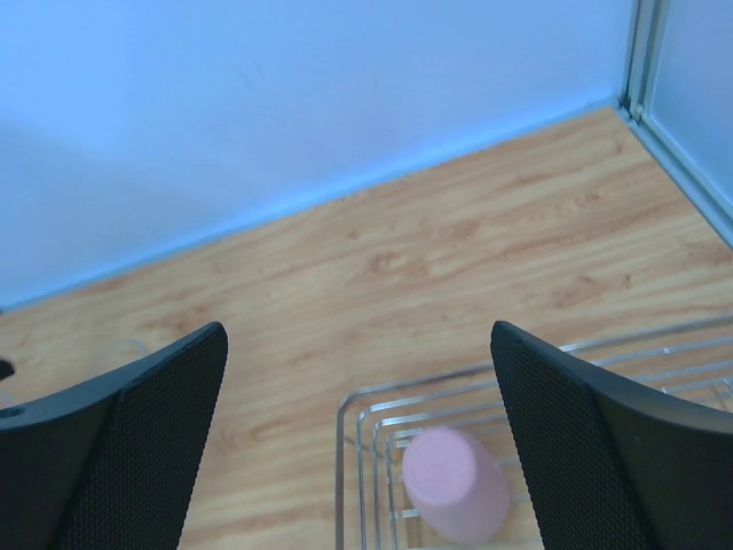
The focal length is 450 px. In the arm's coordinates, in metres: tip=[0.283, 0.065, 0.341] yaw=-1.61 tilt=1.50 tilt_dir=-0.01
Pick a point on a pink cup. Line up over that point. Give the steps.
Pink cup: pixel (456, 486)
Where the gripper would land: (454, 465)
Gap right in the image ≈ 0.000 m
Gap up in the image ≈ -0.013 m
Image right, in the arm's axes = (cos(yaw), sin(yaw)) = (cos(-1.61), sin(-1.61)) = (-0.039, -0.999)
Image up, in the arm's axes = (-sin(yaw), cos(yaw)) = (0.999, -0.039)
Move = gap right * image right + gap up * image up = 0.000 * (-0.039, -0.999) + (-0.013) * (0.999, -0.039) = (-0.013, 0.001) m
Target = tip + move = (0.283, 0.065) + (-0.013, 0.001) = (0.270, 0.066) m
Length of the move = sqrt((-0.013)^2 + 0.001^2) = 0.013 m
Already lined up (within 0.02 m)? 0.013 < 0.02, so yes
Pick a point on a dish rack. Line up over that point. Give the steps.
Dish rack: pixel (683, 360)
Where the gripper would land: (454, 465)
Gap right in the image ≈ 0.205 m
Gap up in the image ≈ 0.105 m
Image right, in the arm's axes = (cos(yaw), sin(yaw)) = (cos(-1.61), sin(-1.61)) = (-0.039, -0.999)
Image up, in the arm's axes = (-sin(yaw), cos(yaw)) = (0.999, -0.039)
Move = gap right * image right + gap up * image up = 0.205 * (-0.039, -0.999) + 0.105 * (0.999, -0.039) = (0.097, -0.209) m
Target = tip + move = (0.283, 0.065) + (0.097, -0.209) = (0.380, -0.144) m
Length of the move = sqrt(0.097^2 + (-0.209)^2) = 0.230 m
Already lined up (within 0.02 m)? 0.230 >= 0.02, so no
